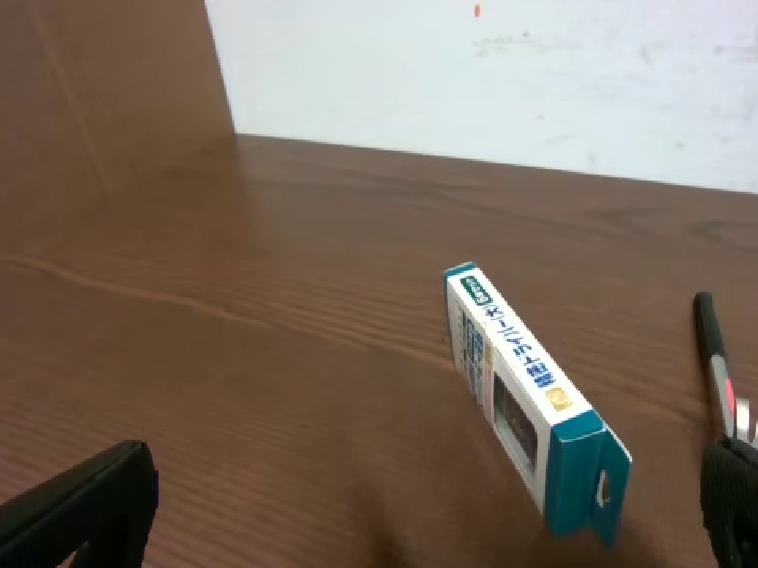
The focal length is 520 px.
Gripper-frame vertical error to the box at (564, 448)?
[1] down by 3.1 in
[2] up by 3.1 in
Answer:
1
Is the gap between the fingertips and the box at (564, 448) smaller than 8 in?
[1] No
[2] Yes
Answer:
2
